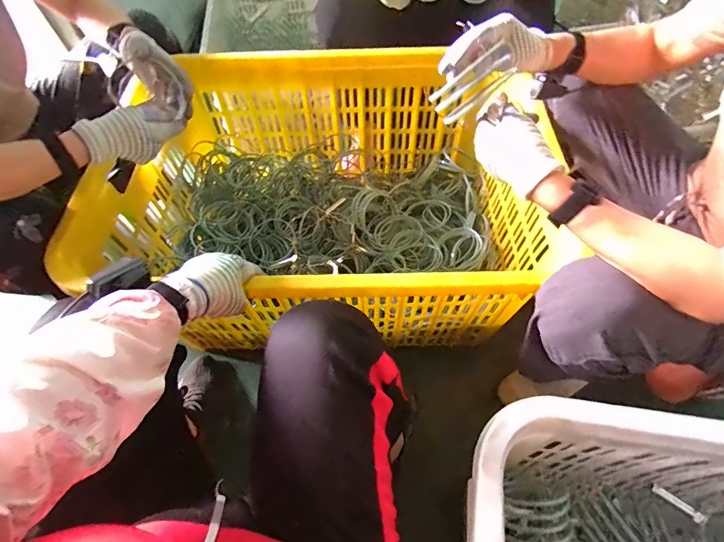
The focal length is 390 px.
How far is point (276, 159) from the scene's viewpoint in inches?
41.00

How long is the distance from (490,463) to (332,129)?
0.826m

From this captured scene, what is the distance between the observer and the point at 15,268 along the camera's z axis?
588 millimetres

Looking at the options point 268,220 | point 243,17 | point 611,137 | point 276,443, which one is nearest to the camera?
point 276,443

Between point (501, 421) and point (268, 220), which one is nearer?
point (501, 421)

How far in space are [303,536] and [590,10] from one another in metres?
1.757

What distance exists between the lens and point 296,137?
991 mm

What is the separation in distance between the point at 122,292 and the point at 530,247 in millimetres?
641

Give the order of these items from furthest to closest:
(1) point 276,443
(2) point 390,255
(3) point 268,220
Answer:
(3) point 268,220 → (2) point 390,255 → (1) point 276,443

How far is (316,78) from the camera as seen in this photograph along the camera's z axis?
2.970 ft

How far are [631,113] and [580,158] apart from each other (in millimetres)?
99

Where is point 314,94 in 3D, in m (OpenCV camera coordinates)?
(-0.110, -0.412, 0.919)

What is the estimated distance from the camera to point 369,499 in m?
0.410

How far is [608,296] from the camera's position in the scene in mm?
442

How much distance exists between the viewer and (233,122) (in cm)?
102.1

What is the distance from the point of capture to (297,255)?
0.890m

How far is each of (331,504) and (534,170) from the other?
0.445m

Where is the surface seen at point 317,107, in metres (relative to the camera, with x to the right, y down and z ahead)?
(-0.106, -0.392, 0.940)

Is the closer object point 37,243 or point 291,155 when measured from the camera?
point 37,243

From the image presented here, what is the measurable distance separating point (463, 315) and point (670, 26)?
54.7cm

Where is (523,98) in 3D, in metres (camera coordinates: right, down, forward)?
(0.264, -0.282, 0.641)

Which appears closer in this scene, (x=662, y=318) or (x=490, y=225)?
(x=662, y=318)

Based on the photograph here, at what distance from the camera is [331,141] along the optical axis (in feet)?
3.335
